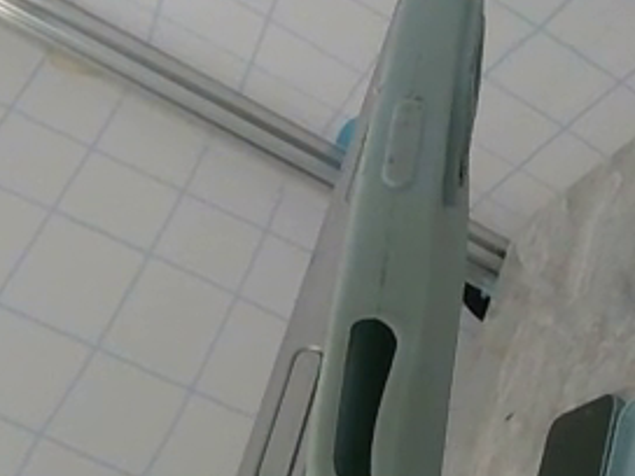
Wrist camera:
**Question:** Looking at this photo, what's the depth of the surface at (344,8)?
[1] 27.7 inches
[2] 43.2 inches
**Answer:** 1

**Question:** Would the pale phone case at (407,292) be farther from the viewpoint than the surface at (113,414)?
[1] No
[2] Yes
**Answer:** 1

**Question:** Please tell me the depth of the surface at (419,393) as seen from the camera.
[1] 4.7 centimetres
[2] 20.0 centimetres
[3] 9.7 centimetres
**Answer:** 3

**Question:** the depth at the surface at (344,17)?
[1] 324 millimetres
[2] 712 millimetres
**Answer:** 2

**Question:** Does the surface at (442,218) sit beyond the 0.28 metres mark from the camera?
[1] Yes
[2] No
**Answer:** 2

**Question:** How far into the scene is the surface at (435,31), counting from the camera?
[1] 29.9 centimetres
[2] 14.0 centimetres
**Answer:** 2

